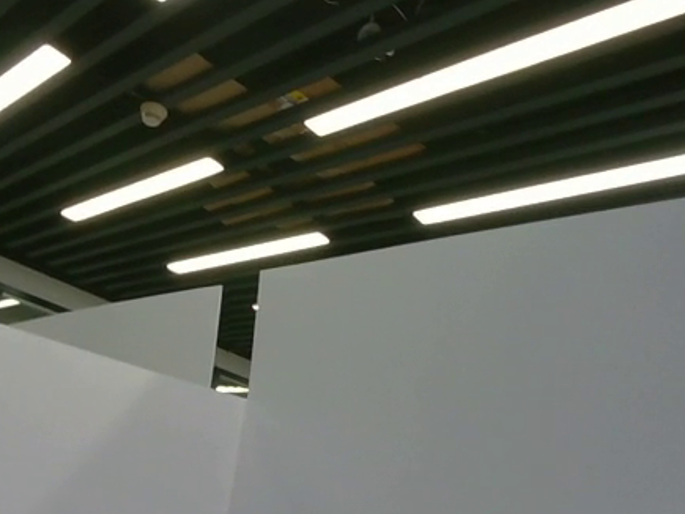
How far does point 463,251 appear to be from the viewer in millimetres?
982

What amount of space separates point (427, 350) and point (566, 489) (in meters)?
0.270

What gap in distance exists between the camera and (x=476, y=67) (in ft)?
6.715

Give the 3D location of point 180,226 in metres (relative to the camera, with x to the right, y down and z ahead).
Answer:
(-0.916, -0.173, 3.440)

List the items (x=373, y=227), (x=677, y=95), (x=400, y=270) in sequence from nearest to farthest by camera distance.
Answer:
(x=400, y=270)
(x=677, y=95)
(x=373, y=227)

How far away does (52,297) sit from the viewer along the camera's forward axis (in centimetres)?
406.4

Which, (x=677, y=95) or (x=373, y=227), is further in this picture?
(x=373, y=227)

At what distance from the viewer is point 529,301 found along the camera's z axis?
0.888 m

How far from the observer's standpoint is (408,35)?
1.986 meters

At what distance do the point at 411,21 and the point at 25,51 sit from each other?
4.642ft

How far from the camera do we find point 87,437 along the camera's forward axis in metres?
0.910

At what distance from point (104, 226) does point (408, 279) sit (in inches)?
114.35

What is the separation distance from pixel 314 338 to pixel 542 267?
1.305 ft

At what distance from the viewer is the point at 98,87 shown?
246.7 centimetres

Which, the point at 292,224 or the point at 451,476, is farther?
the point at 292,224

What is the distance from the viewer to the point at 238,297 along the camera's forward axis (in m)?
3.727

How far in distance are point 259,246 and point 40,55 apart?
150.7 cm

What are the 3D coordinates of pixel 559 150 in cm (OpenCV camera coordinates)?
(82.1, -40.2, 247.6)

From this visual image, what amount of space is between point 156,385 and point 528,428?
0.586 metres

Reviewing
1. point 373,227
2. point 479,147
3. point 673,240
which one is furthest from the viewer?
point 373,227

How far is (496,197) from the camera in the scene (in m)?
2.688

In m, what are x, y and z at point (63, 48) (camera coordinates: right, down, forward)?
(-1.049, -0.788, 2.263)

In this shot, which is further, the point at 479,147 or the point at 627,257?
the point at 479,147
